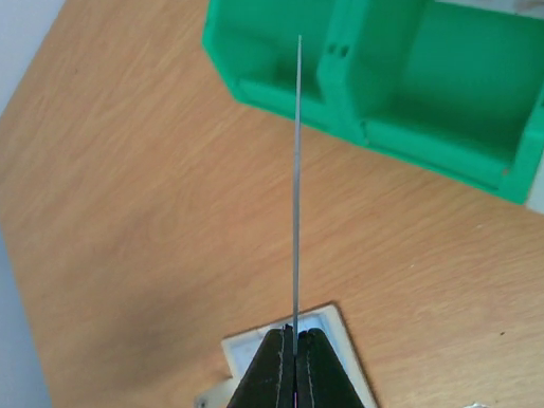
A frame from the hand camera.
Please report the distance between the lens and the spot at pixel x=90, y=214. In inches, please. Approximately 23.8 in
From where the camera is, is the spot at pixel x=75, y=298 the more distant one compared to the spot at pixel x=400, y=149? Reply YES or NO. YES
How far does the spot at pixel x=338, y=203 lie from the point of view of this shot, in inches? Approximately 13.6 in
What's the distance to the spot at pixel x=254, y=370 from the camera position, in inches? Approximately 2.8 in
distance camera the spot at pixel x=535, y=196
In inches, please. Approximately 8.5 in
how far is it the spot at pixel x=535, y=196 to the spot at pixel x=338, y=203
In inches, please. Approximately 6.1 in
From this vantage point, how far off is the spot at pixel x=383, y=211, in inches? Approximately 12.6 in
